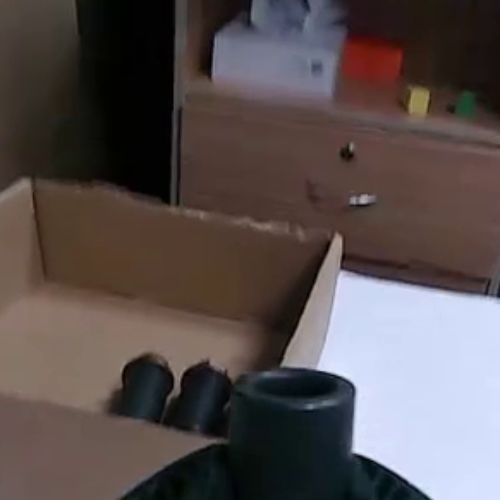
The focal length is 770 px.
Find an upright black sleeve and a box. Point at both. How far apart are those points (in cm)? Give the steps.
Upright black sleeve: at (291, 463), depth: about 12.0 cm
Box: at (7, 433), depth: about 24.2 cm
Offset in the image plane: about 9.2 cm
Depth offset = 24.2 - 12.0 = 12.2 cm
Total distance = sqrt(offset in the image plane^2 + depth offset^2) = sqrt(9.2^2 + 12.2^2) = 15.3 cm
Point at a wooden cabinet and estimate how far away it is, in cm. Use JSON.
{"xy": [351, 167], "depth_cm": 114.4}
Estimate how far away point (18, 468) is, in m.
0.249
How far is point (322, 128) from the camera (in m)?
1.123
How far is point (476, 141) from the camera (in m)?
1.101
